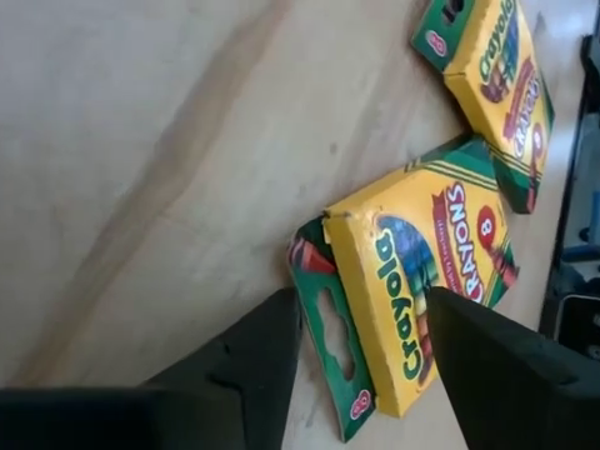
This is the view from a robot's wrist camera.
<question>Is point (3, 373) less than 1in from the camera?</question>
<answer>No</answer>
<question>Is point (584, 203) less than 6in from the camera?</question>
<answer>No</answer>
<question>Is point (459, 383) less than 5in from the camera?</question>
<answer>Yes</answer>
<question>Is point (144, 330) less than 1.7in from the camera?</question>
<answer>No</answer>
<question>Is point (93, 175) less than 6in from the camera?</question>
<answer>Yes</answer>
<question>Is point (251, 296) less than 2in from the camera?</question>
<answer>No</answer>
